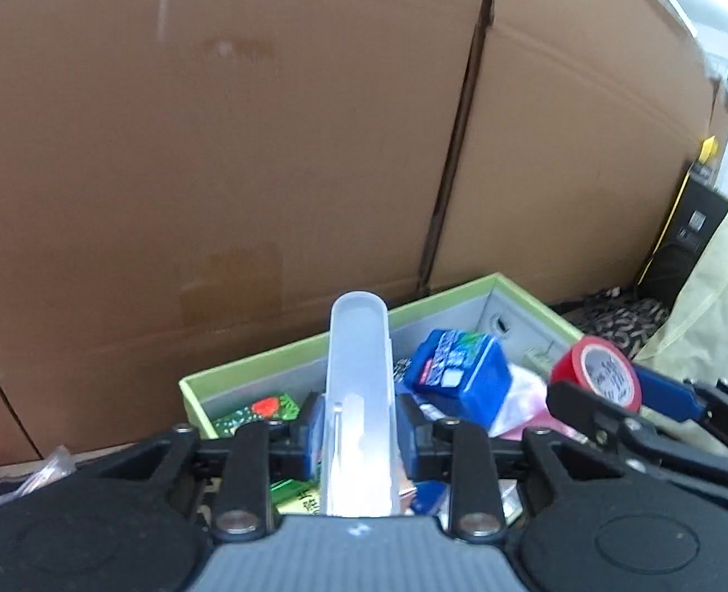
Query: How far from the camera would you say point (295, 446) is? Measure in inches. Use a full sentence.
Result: The camera depth at point (295, 446) is 3.9 in.
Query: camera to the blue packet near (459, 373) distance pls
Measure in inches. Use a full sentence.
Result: The camera is separated from the blue packet near (459, 373) by 10.5 in.
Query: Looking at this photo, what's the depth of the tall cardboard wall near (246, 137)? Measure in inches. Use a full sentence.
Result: The camera is separated from the tall cardboard wall near (246, 137) by 8.2 in.
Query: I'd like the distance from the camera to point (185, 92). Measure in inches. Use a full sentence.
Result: Measured from the camera, point (185, 92) is 6.9 in away.
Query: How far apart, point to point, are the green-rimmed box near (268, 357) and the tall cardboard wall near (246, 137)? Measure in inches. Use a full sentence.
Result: The distance of the green-rimmed box near (268, 357) from the tall cardboard wall near (246, 137) is about 5.1 in.
